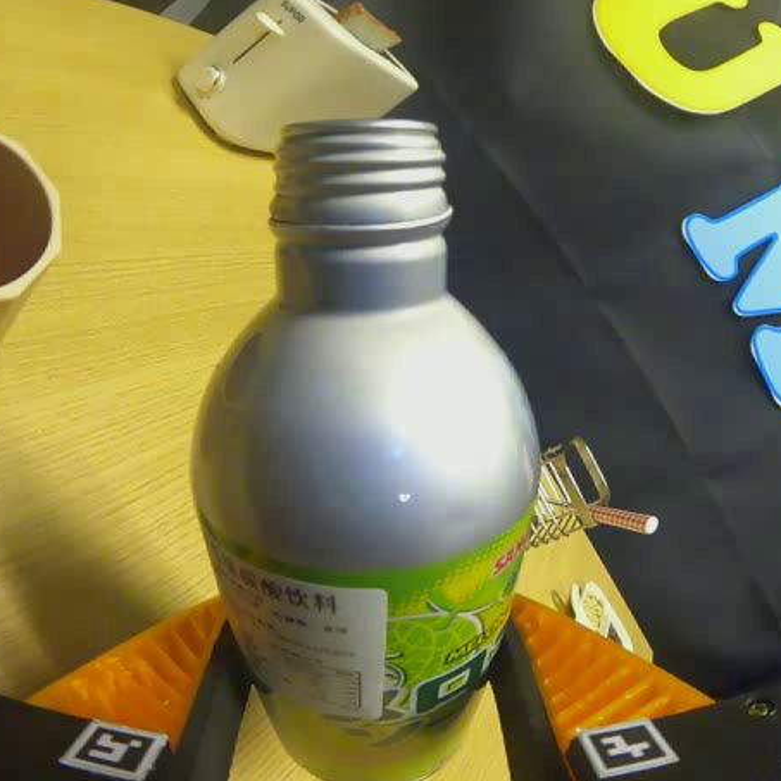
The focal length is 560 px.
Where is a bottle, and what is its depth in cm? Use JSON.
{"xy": [368, 438], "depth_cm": 7.7}
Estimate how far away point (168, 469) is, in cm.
29.1
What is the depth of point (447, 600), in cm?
8.7
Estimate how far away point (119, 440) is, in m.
0.278
